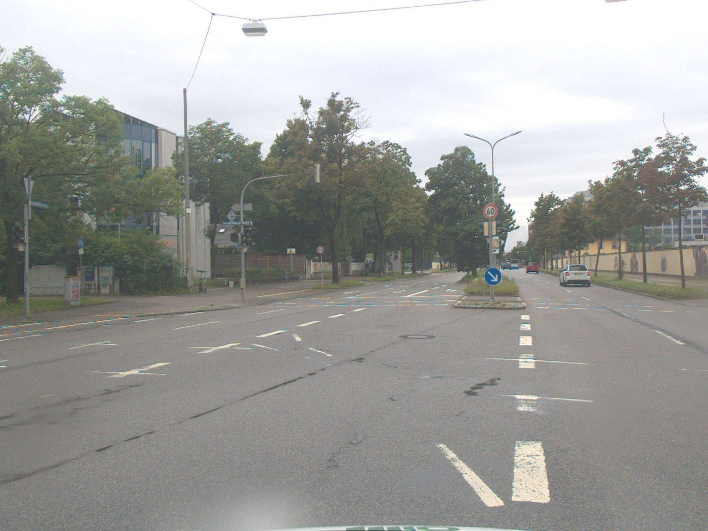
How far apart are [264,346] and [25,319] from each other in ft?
50.1

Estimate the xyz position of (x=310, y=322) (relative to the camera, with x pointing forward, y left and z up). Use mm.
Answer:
(19987, 1210, -1514)

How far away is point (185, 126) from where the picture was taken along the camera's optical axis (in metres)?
41.9

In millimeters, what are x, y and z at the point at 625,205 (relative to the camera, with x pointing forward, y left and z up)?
(39231, -14984, 3189)

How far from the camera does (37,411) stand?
8.01m

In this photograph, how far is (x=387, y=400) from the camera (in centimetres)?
822

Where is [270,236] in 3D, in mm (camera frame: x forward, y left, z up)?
(70048, 8157, 2723)

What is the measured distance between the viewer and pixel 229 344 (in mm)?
14721

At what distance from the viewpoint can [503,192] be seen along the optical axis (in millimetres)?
65482

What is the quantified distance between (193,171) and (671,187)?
103ft

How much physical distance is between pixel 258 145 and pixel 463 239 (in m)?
18.3

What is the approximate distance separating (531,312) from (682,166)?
1317 cm

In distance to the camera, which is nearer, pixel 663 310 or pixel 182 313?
pixel 663 310

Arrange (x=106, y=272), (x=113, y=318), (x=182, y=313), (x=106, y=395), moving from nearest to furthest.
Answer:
(x=106, y=395), (x=113, y=318), (x=182, y=313), (x=106, y=272)

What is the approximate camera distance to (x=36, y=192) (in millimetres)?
27945

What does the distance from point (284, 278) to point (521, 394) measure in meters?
52.6

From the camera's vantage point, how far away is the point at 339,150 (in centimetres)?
5168

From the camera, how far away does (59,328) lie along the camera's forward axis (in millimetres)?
21614

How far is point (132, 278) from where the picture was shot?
39920 mm

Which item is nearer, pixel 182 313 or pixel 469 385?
pixel 469 385

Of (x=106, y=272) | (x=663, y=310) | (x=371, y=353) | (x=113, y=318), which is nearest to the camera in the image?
(x=371, y=353)

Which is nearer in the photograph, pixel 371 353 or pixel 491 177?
pixel 371 353

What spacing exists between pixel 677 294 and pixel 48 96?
26457 mm
